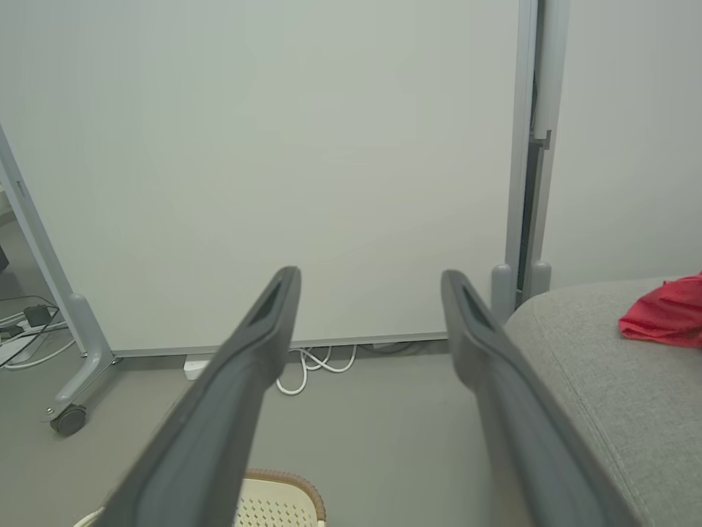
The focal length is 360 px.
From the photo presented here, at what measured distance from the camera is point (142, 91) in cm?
64.2

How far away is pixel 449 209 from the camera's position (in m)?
0.687

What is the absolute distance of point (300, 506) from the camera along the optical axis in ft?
1.499

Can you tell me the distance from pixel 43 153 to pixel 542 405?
936 millimetres

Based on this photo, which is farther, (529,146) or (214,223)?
(214,223)

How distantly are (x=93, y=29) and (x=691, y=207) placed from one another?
1141mm

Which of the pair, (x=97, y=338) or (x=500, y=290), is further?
(x=97, y=338)

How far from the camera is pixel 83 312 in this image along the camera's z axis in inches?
33.75

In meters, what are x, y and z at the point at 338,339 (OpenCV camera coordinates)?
(-0.029, 0.179, 0.843)

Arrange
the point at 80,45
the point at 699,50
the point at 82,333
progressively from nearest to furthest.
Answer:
the point at 699,50, the point at 80,45, the point at 82,333

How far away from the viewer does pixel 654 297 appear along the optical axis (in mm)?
302

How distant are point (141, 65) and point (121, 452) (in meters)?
0.734

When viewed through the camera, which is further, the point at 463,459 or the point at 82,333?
the point at 82,333

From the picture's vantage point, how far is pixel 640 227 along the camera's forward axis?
26.22 inches

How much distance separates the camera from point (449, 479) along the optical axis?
0.584 m

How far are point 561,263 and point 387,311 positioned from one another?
0.383 metres

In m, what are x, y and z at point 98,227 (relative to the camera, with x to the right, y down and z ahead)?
(-0.529, -0.076, 0.768)

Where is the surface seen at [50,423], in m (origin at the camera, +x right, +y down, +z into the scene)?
(-0.623, 0.332, 0.751)

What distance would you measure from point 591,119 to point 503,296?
37.5 cm

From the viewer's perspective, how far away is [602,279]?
72.3 cm

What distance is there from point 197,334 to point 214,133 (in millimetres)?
471

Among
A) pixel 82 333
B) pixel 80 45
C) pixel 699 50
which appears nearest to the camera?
pixel 699 50

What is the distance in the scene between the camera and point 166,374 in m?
0.929
